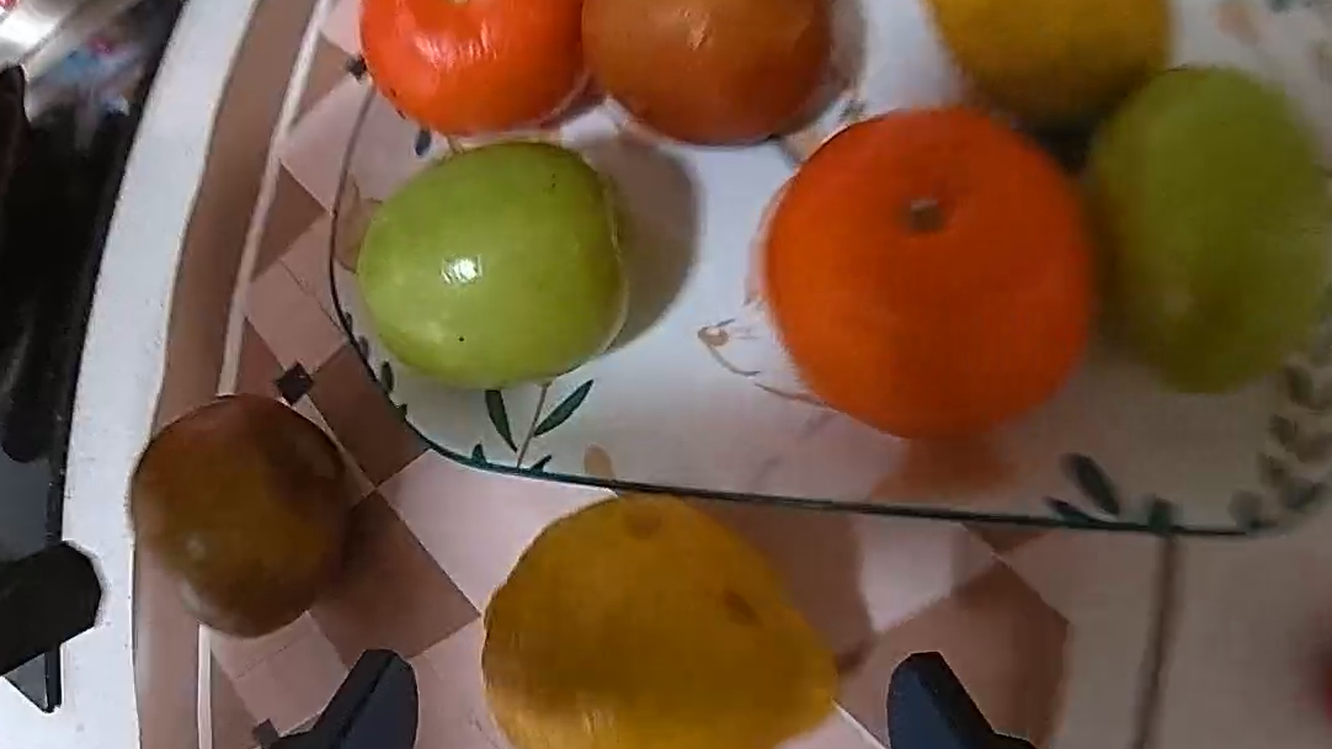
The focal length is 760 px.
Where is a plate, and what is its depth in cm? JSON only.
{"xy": [699, 405], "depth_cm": 16.8}
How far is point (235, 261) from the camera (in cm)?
24.8
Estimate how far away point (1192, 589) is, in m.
0.136
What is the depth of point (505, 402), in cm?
18.0
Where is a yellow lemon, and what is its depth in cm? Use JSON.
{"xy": [651, 655], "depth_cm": 12.1}
